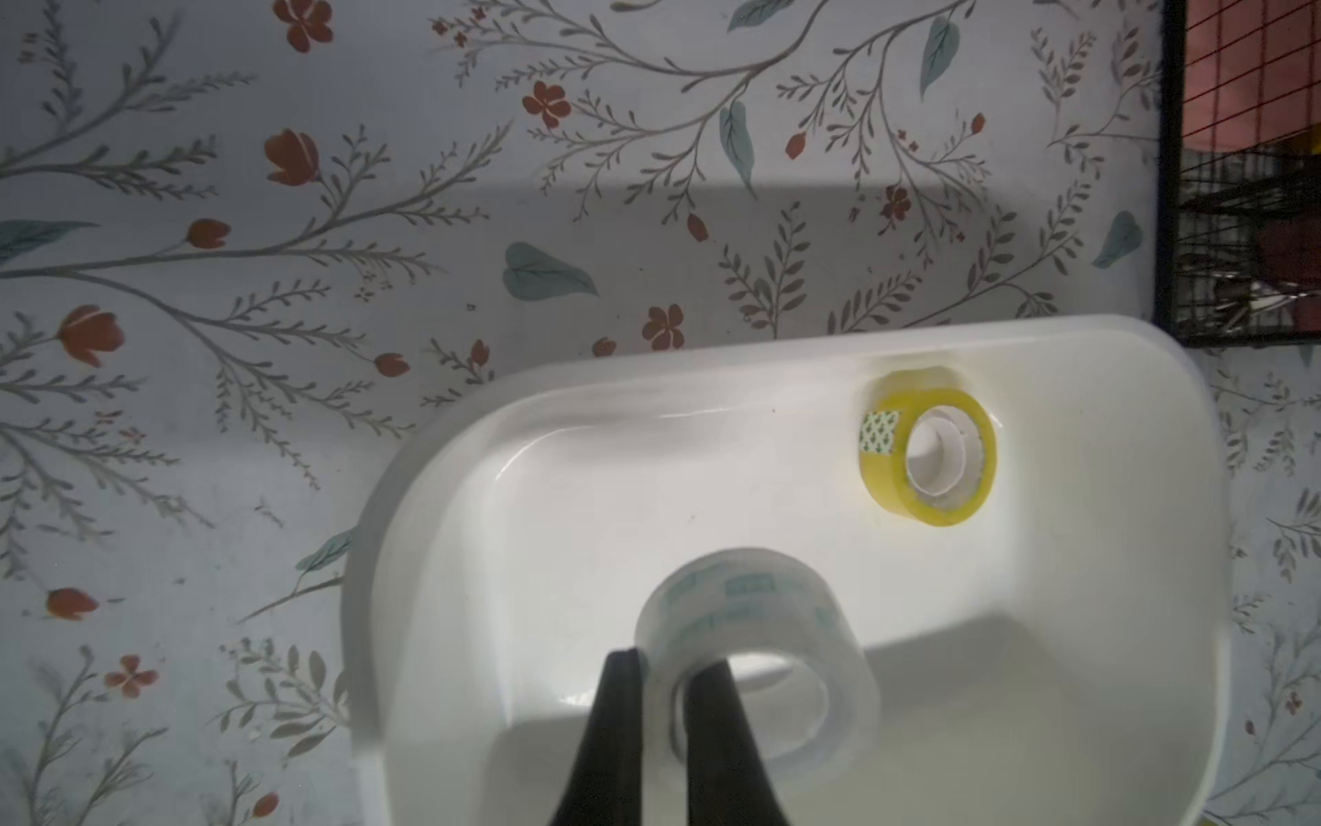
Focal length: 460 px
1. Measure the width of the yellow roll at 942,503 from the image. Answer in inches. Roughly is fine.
2 in
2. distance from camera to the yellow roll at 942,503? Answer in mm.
175 mm
